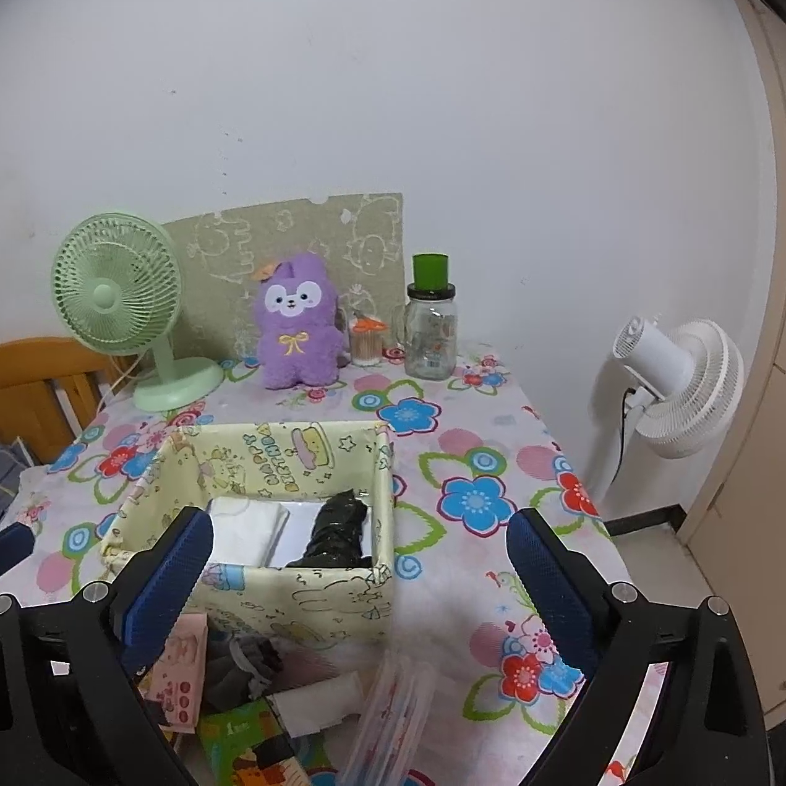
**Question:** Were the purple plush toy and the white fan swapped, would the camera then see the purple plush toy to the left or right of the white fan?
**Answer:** right

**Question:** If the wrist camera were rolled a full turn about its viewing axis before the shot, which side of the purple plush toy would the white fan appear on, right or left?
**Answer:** right

